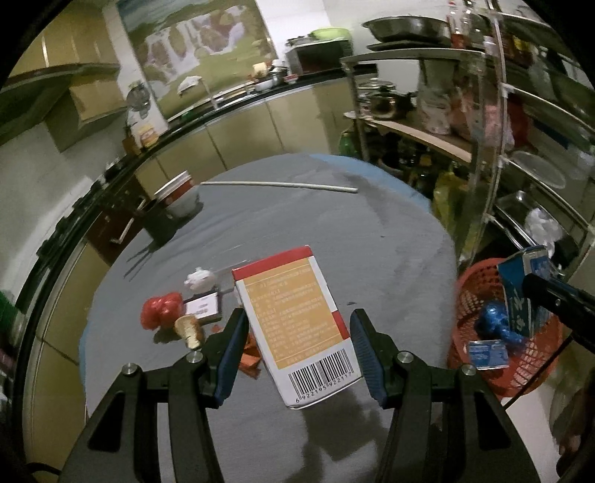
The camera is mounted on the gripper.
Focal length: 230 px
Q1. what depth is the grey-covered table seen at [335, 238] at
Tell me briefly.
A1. In camera coordinates, the grey-covered table seen at [335, 238] has a depth of 365 millimeters.

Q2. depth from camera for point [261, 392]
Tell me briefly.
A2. Seen from the camera, point [261, 392] lies at a depth of 229 millimeters.

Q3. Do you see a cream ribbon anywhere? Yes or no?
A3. No

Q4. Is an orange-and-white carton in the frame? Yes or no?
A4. Yes

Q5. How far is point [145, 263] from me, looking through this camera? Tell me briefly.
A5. Point [145, 263] lies at roughly 502 millimeters from the camera.

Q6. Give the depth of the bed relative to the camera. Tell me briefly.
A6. I can't spot any bed.

